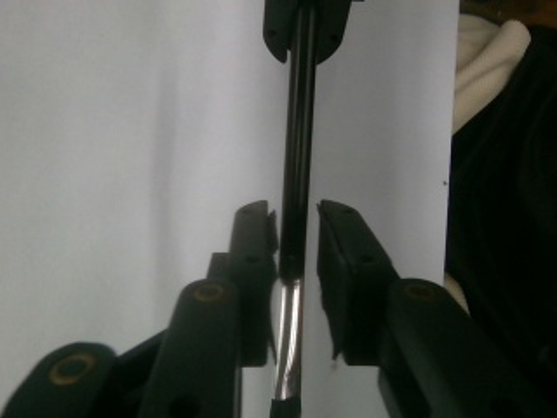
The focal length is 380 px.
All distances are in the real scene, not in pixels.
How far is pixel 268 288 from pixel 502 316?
248mm

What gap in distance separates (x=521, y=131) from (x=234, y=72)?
0.20 meters

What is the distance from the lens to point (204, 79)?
180 millimetres

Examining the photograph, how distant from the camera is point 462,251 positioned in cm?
27.3

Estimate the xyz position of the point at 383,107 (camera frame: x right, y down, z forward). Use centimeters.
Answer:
(5.3, -5.2, 19.4)

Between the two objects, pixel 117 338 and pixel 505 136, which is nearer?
pixel 117 338

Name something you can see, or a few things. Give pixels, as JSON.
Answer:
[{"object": "rod", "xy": [298, 131]}]

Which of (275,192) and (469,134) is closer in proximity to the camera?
(275,192)

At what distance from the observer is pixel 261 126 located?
182 mm

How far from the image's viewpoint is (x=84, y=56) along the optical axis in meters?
0.17

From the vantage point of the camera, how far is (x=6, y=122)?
161mm

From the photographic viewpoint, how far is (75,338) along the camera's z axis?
15.7cm

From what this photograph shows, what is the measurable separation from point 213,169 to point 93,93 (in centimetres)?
6.5

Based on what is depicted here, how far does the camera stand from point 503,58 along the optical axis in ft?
0.87

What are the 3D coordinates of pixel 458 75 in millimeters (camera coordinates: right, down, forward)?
(124, -92, 266)

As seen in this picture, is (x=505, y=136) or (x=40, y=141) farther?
(x=505, y=136)

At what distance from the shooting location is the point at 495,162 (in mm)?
268
